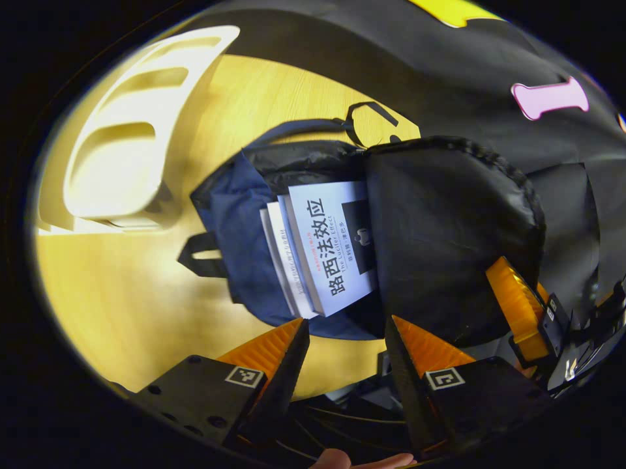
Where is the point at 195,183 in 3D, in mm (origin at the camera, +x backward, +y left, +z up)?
(-255, 172, 81)

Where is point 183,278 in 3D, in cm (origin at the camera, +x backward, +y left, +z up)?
(-23.8, 18.1, -6.5)

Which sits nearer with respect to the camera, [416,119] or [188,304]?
[188,304]

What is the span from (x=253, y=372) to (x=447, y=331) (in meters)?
0.234

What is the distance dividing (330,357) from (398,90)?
0.713 meters

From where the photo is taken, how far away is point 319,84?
368 millimetres

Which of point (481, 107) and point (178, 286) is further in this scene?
point (481, 107)

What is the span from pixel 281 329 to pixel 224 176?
0.219 m

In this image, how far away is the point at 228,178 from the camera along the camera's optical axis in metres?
0.246

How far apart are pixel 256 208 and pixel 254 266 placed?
8.8 centimetres

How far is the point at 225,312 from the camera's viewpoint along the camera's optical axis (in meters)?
0.261

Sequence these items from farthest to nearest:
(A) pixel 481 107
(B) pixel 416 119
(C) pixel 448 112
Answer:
1. (B) pixel 416 119
2. (C) pixel 448 112
3. (A) pixel 481 107

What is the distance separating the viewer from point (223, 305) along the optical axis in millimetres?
261

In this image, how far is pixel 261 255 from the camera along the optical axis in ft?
0.898

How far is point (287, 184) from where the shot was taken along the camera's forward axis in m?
0.293

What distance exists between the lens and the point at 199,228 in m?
0.255

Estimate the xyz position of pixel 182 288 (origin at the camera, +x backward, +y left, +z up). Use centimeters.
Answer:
(-23.6, 18.5, -8.2)

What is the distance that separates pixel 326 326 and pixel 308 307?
0.076 metres

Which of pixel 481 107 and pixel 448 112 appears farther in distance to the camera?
pixel 448 112

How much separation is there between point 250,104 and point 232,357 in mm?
403

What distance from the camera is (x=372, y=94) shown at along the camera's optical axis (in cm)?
41.6

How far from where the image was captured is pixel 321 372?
32.8 centimetres

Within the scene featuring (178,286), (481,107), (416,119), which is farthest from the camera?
(416,119)
